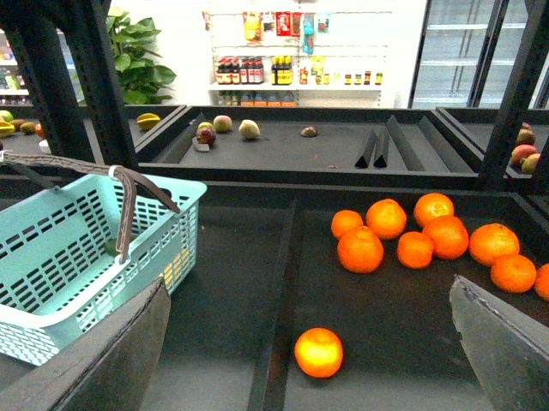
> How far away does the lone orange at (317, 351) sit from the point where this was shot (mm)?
It's 510 mm away.
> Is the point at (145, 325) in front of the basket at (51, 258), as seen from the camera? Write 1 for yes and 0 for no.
1
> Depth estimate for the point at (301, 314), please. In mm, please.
Looks like 634 mm.
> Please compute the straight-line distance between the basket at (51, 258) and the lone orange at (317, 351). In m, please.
Around 0.530 m, point to point.
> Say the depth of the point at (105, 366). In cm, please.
The point at (105, 366) sits about 6.9 cm away.
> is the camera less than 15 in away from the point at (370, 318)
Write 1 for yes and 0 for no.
0
